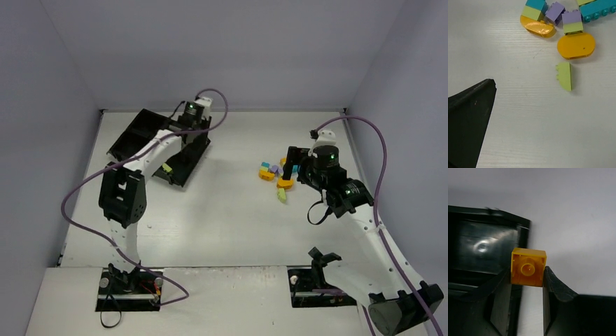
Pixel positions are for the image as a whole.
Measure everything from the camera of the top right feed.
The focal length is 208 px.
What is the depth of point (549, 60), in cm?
37.5
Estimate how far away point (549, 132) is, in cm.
35.7
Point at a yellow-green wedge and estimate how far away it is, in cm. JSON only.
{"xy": [565, 75], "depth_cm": 33.7}
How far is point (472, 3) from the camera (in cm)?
41.2
